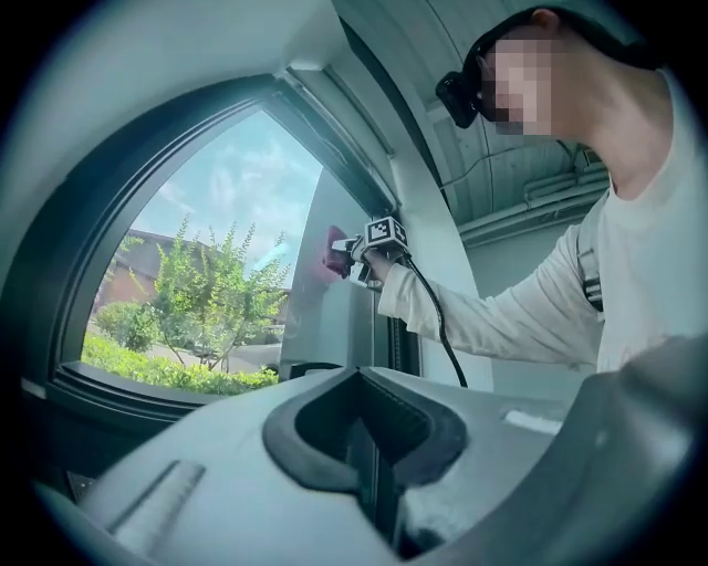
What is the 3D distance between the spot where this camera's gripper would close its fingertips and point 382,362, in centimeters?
45.2

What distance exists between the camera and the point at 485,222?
1599 millimetres

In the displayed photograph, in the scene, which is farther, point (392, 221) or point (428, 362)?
point (428, 362)

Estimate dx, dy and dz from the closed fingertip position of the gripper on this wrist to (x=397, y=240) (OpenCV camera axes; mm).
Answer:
(83, -144, 229)

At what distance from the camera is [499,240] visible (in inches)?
68.81

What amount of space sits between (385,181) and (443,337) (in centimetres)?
68.3

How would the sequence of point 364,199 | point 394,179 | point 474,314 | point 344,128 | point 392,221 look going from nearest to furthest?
point 474,314 < point 392,221 < point 344,128 < point 364,199 < point 394,179

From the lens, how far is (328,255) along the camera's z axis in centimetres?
44.5

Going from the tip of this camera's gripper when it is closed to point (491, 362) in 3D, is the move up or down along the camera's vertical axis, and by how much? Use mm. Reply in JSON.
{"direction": "down", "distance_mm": 181}

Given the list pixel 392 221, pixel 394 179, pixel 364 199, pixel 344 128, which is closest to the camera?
pixel 392 221

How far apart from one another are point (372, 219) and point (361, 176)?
235 mm

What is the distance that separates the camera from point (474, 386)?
0.380 meters

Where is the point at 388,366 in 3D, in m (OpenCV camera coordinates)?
(0.109, 0.263, 0.489)

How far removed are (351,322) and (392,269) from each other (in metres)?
0.384

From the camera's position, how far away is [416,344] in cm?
51.7

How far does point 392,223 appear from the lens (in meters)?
0.342

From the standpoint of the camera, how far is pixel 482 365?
38.9 centimetres

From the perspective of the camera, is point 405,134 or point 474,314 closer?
point 474,314

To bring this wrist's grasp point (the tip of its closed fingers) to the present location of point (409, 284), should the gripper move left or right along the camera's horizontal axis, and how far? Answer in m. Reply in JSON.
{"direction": "right", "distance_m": 0.101}

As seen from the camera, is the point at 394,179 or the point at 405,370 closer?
the point at 405,370

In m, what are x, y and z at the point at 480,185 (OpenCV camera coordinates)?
(1.461, -1.142, 1.493)

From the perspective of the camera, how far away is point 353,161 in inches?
21.78

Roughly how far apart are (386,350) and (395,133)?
54.09 inches

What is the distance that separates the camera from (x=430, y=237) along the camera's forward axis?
651 millimetres

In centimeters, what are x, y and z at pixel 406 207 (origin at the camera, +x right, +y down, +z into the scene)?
(26.7, -39.2, 79.1)

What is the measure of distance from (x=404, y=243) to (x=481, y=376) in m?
0.444

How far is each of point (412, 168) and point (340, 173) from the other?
22.17 inches
